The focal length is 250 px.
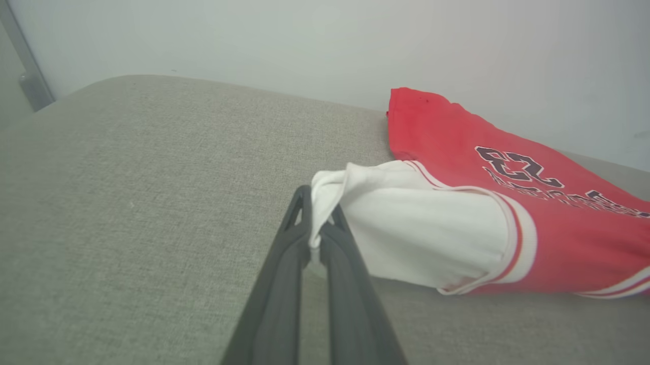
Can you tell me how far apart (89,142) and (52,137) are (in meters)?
0.043

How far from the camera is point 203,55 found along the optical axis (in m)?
0.512

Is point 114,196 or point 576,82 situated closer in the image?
point 114,196

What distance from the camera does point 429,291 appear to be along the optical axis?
0.548 ft

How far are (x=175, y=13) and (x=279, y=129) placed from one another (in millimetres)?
390

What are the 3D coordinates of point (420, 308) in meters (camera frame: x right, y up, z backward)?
(0.063, -0.087, -0.158)

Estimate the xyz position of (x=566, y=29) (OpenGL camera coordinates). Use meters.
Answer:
(0.463, 0.276, -0.437)

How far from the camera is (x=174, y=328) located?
0.131 meters

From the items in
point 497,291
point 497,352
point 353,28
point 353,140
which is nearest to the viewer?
point 497,352

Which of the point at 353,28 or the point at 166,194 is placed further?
the point at 353,28

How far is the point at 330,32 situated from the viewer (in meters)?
0.471

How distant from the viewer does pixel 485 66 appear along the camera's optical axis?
492mm

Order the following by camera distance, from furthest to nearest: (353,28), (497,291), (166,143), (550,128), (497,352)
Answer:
(550,128)
(353,28)
(166,143)
(497,291)
(497,352)

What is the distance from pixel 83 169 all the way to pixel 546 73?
75.7cm

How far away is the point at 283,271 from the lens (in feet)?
0.210

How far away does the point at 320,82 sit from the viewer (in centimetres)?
53.5

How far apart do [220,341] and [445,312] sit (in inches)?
5.41

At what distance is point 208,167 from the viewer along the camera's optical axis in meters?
0.222

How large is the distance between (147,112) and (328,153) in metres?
0.214

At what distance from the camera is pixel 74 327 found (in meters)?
0.123

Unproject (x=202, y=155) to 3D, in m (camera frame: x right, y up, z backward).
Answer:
(-0.113, 0.018, -0.233)

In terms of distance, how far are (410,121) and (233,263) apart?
0.266 metres

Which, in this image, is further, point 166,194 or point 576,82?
point 576,82
